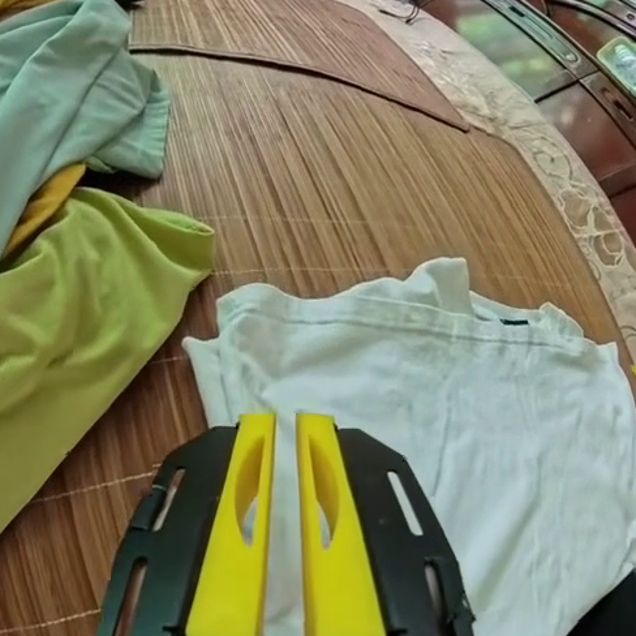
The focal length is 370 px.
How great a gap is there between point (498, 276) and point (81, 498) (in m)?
0.639

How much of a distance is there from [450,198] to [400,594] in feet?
2.216

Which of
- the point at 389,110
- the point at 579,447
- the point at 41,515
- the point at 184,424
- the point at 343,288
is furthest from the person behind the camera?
the point at 389,110

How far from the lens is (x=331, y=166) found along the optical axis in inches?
20.55

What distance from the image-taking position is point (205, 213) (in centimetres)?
38.7

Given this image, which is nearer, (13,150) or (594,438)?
(13,150)

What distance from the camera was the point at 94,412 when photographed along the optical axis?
224 mm

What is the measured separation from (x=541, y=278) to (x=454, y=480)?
0.524 meters

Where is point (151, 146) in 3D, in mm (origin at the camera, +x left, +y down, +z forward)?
(181, -207, 386)

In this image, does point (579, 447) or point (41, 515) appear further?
point (579, 447)

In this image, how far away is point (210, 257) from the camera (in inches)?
13.21

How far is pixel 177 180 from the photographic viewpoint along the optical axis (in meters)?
0.395

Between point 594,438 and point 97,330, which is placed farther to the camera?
point 594,438

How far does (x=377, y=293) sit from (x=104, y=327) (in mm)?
270

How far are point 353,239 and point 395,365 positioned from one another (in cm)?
17.4

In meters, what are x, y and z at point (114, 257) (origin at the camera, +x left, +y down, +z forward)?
(0.157, -0.055, 0.266)

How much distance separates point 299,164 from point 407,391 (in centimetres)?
33.0

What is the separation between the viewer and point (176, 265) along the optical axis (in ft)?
1.002

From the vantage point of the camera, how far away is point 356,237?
18.30 inches

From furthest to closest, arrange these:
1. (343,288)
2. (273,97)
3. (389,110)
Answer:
1. (389,110)
2. (273,97)
3. (343,288)

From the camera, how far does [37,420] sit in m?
0.192

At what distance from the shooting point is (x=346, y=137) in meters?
0.582

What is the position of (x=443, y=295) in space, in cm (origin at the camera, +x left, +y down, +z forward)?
(-15.2, -3.2, 44.2)
